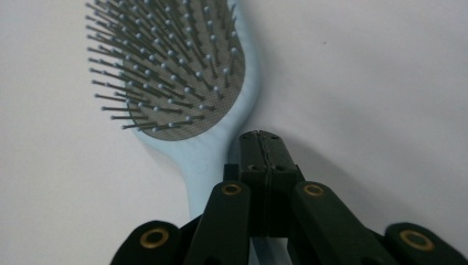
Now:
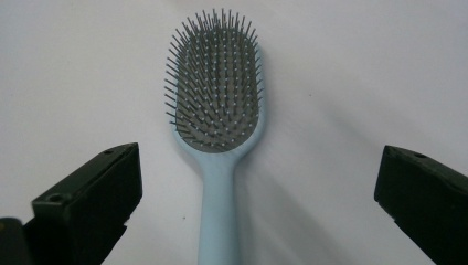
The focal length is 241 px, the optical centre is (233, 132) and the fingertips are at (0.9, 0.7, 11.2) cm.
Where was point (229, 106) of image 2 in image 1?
[192, 59]
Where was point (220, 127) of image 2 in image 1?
[187, 96]
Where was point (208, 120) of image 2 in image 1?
[167, 91]
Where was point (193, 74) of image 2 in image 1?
[134, 26]
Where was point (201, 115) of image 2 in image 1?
[156, 86]
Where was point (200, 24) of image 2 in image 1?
out of view
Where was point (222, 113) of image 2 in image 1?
[184, 72]
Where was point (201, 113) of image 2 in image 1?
[155, 83]
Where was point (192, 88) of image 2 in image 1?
[135, 50]
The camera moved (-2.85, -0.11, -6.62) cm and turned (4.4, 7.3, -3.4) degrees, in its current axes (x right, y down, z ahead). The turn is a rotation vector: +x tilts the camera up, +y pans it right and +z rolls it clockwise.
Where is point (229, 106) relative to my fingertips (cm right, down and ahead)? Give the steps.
Same point in image 1: (192, 59)
Lens distortion: small
With the camera's turn undone = (192, 59) rotated by (-4.4, -7.3, 3.4) degrees = (165, 74)
Parallax in x = 165 − 229 = -64 px
Pixels from centre = 165 − 233 = -68 px
Depth = (focal length × move right − pixels from centre × move ahead) / parallax = (241 × (-2.85) − (-68) × (-6.62)) / (-64) = (-686.85 − 450.16) / (-64) = -1137.01 / (-64) = 17.8 cm
Right of the camera = (x − centre x) × depth / focal length = (229 − 233) × 17.8 / 241 = -0.3 cm
Down from the camera = (y − centre y) × depth / focal length = (106 − 132) × 17.8 / 241 = -1.9 cm
From the fingertips = (right, down, depth) − fingertips = (-0.3, -1.9, 17.8) − (0.9, 0.7, 11.2) = (-1.2, -2.6, 6.6) cm
Between the fingers? no
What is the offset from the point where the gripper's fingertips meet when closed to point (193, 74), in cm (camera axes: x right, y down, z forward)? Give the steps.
Same point in image 1: (134, 26)
Lens distortion: small
With the camera's turn undone = (134, 26) rotated by (-4.4, -7.3, 3.4) degrees = (106, 35)
Parallax in x = 106 − 193 = -87 px
Pixels from centre = 106 − 233 = -127 px
Depth = (focal length × move right − pixels from centre × move ahead) / parallax = (241 × (-2.85) − (-127) × (-6.62)) / (-87) = (-686.85 − 840.74) / (-87) = -1527.59 / (-87) = 17.6 cm
Right of the camera = (x − centre x) × depth / focal length = (193 − 233) × 17.6 / 241 = -2.9 cm
Down from the camera = (y − centre y) × depth / focal length = (74 − 132) × 17.6 / 241 = -4.2 cm
From the fingertips = (right, down, depth) − fingertips = (-2.9, -4.2, 17.6) − (0.9, 0.7, 11.2) = (-3.8, -4.9, 6.4) cm
Between the fingers? no
